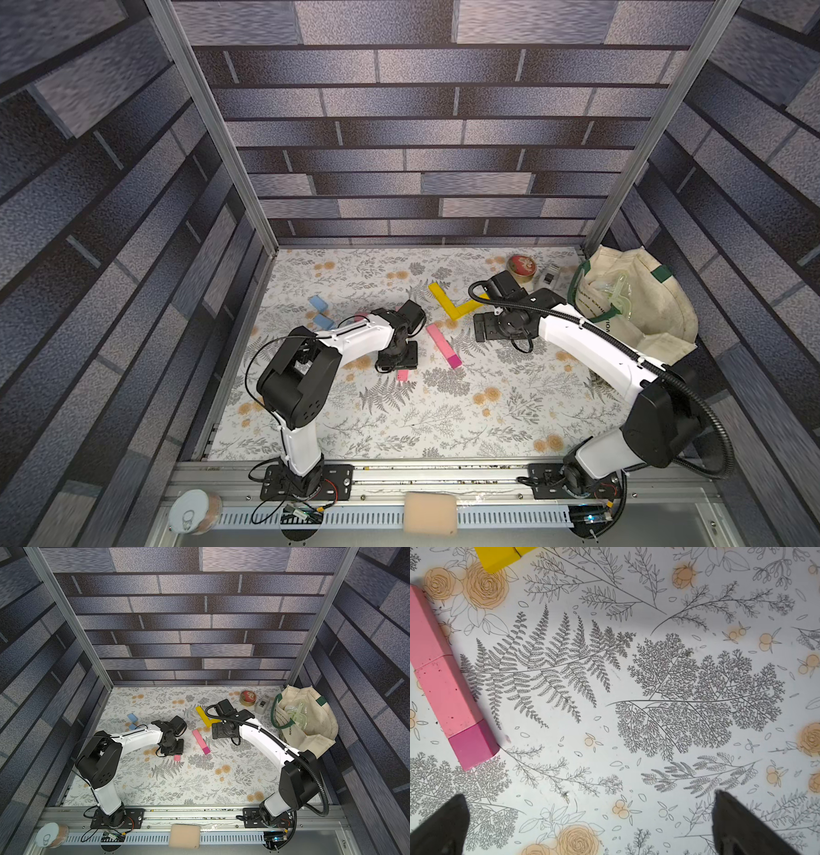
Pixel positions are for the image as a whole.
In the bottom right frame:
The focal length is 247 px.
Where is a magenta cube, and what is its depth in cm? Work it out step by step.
Pixel: (475, 750)
Opposite edges: (466, 729), (483, 762)
Span in pixels = √((483 - 466)² + (762 - 729)²) = 37 px
True span ≈ 3.0 cm
Depth = focal length · true span / span in pixels = 247 · 3.0 / 37 = 20.0 cm
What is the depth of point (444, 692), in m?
0.21
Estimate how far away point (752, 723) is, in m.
0.23
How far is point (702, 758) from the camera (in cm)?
23.1
